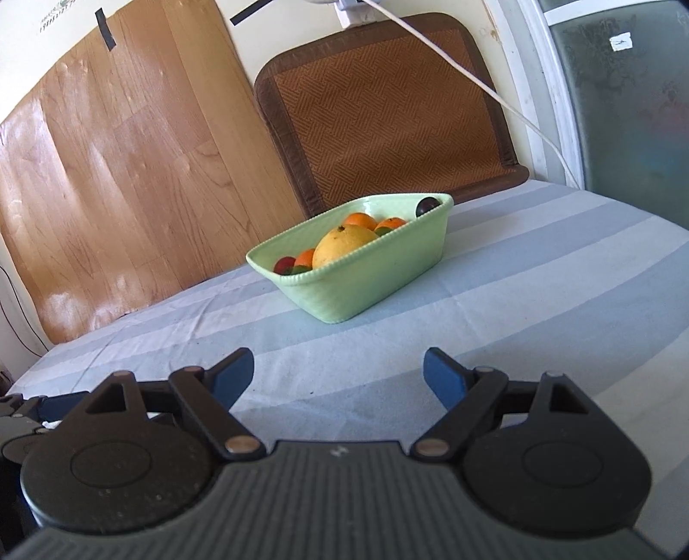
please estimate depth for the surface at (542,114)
16.8 inches
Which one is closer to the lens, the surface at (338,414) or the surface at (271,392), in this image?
the surface at (338,414)
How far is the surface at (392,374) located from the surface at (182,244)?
19.3 inches
